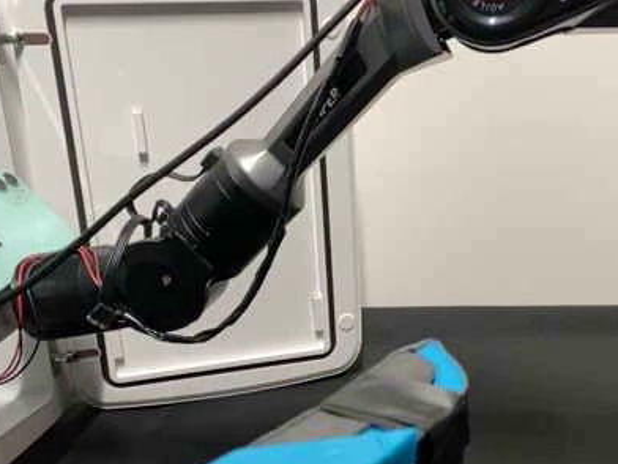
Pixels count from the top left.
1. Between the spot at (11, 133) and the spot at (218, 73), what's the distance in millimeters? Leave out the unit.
166
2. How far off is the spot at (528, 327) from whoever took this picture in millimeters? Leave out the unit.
743
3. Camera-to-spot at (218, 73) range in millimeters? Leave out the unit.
592
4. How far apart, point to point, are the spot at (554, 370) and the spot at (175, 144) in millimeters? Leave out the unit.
391
